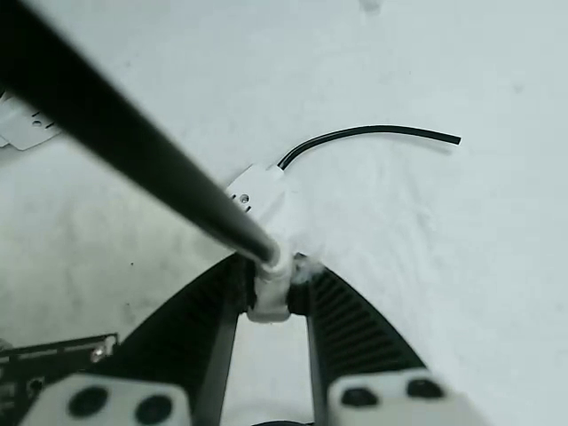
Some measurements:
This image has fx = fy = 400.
Let me know the depth of pixel column 125, row 29. (Unit: cm) Answer in a sentence.

The picture puts pixel column 125, row 29 at a depth of 32.7 cm.

Quick check: how far is pixel column 401, row 260 from the white plug @ column 269, row 297, in cm? Answer in a sentence.

Between pixel column 401, row 260 and the white plug @ column 269, row 297, the distance is 14.0 cm.

Quick one: pixel column 401, row 260 or the white plug @ column 269, row 297, which is farther out from the camera? Answer in a sentence.

In terms of distance to the camera, between the white plug @ column 269, row 297 and pixel column 401, row 260 the larger belongs to pixel column 401, row 260.

How far from the camera would you say pixel column 409, row 299 is, in cm? Answer in a sentence.

The camera sees pixel column 409, row 299 at a depth of 23.1 cm.

Report the depth value at pixel column 450, row 199. (Unit: cm) Answer in a sentence.

The estimated depth of pixel column 450, row 199 from the camera is 25.4 cm.

farther from camera: pixel column 491, row 234 than pixel column 213, row 140? Reply YES or NO.

NO.

